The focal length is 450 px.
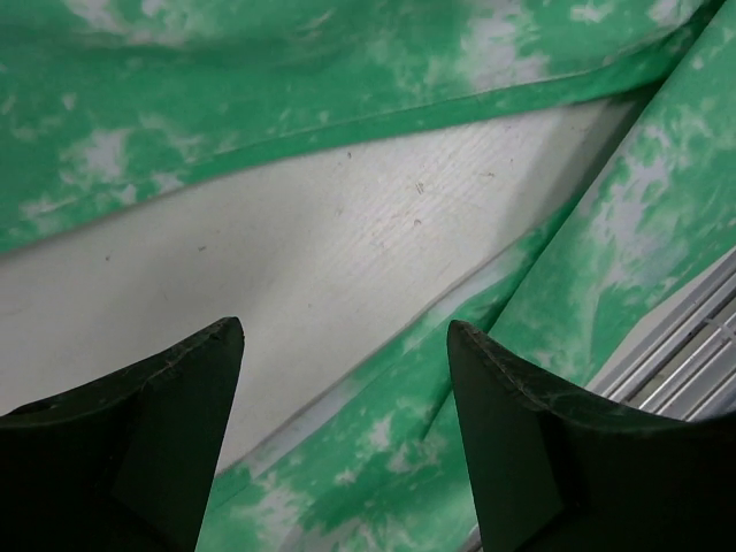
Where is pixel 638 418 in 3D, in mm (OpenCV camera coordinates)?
(44, 22, 70)

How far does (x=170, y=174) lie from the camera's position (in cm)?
21.3

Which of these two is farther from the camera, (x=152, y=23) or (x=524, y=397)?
(x=152, y=23)

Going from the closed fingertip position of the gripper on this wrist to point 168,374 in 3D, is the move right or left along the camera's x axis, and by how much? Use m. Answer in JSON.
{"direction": "left", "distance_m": 0.036}

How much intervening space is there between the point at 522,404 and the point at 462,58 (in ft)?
0.684

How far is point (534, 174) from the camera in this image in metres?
0.276

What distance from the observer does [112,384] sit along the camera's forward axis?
0.296 ft

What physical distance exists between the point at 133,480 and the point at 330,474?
22.9 cm

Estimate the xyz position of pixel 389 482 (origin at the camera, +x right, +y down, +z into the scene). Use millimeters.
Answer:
(20, 134, 298)

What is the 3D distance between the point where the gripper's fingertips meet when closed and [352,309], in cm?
12.1

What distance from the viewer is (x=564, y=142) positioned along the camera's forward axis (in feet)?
0.905

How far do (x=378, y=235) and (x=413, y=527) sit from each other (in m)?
0.183

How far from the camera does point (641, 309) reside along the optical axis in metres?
0.272

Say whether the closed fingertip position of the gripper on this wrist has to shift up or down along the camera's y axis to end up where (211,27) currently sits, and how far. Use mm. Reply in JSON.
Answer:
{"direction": "up", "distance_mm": 113}

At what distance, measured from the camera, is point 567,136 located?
276 mm

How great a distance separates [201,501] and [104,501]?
0.049 metres

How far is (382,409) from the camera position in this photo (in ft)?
0.949

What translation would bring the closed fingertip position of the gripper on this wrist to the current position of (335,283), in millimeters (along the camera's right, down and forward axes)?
(-9, -15, 115)

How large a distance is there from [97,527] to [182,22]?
0.166 metres

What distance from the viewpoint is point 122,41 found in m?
0.166

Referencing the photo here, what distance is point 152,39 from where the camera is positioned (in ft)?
0.548

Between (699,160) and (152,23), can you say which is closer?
(152,23)

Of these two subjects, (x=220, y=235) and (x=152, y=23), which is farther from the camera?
(x=220, y=235)

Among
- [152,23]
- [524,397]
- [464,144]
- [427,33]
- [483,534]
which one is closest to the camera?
[524,397]

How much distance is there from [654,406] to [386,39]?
33.4 centimetres

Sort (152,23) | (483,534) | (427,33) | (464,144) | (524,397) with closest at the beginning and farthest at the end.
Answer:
(524,397) → (483,534) → (152,23) → (427,33) → (464,144)

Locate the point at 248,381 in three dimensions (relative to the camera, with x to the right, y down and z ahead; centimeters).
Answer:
(-6.5, 6.0, 26.7)
